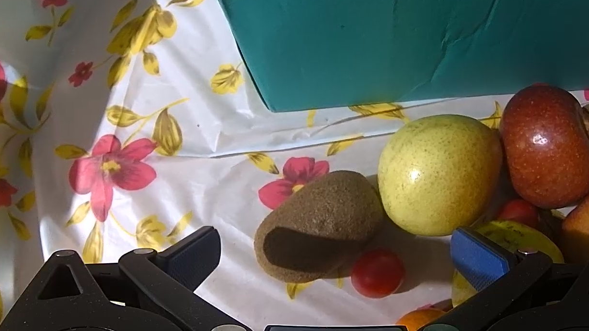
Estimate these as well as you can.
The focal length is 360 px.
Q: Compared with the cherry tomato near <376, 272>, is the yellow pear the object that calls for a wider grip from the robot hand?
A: yes
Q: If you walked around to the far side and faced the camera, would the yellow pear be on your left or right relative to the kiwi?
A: left
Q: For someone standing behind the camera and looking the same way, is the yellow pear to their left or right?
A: right
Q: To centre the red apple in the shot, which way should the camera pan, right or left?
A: right
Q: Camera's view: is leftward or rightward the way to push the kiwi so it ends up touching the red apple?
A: rightward
